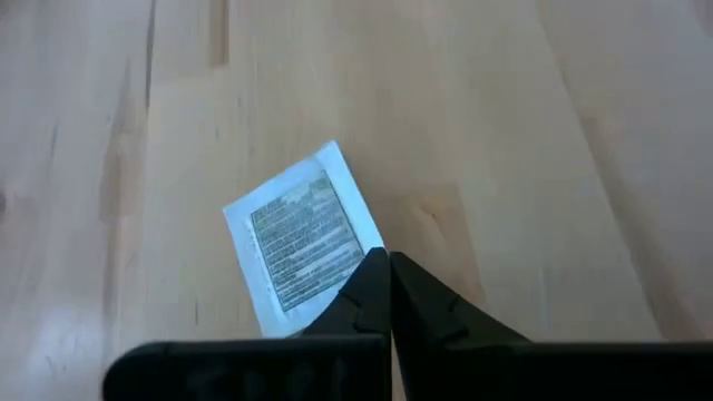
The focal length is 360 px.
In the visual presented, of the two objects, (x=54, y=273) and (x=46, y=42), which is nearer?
(x=54, y=273)

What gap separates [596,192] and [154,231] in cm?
16.5

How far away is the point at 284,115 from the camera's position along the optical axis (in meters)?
0.150

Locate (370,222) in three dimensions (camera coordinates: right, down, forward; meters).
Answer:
(0.004, 0.006, 0.126)

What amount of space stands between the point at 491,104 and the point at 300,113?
0.244 feet

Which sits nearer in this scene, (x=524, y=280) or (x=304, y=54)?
(x=524, y=280)

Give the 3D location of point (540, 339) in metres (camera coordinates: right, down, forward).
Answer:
(0.053, 0.040, 0.105)

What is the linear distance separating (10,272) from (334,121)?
6.38 inches

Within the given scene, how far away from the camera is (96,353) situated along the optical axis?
0.139 metres

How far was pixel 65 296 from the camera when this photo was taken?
0.151m

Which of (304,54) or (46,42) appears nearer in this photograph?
(304,54)

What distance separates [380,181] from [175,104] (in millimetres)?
107

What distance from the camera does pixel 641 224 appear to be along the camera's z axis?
4.21 inches

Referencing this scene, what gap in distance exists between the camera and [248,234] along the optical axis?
0.450ft

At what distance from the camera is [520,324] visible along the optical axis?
107 mm

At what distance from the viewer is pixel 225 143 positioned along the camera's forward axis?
153 mm

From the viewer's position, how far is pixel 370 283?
0.082 m

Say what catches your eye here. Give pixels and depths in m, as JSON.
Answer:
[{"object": "square white packet", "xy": [301, 240], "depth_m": 0.131}]
